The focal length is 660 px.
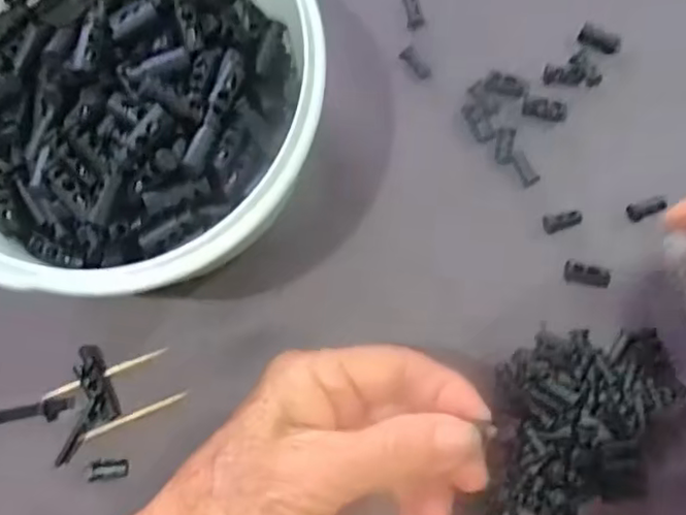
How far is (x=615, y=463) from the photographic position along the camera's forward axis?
28.2 centimetres

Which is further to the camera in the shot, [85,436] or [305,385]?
[85,436]

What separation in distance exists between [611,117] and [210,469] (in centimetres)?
23.4

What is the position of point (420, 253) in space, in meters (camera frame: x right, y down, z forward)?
(0.035, -0.001, 0.306)

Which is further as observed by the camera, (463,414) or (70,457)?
(70,457)

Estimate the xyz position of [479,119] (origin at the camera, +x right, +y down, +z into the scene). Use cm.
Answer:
(6.2, -6.3, 31.1)

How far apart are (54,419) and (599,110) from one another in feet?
0.946

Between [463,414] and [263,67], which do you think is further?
[263,67]

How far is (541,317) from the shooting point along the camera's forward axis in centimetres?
30.0

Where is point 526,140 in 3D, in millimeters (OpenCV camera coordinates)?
(83, -52, 310)

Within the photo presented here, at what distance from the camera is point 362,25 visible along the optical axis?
1.063 ft

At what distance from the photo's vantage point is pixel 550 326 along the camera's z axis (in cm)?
29.9

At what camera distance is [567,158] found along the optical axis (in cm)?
30.8

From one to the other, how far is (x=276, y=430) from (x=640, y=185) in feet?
0.646

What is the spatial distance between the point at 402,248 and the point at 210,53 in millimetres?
118

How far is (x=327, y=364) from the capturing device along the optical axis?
23.5 centimetres

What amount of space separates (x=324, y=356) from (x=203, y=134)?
3.73 inches

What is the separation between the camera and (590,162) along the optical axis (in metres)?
0.307

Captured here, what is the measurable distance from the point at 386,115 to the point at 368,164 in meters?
0.025

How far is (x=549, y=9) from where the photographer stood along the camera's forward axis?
1.052ft

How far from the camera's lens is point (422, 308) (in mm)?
302
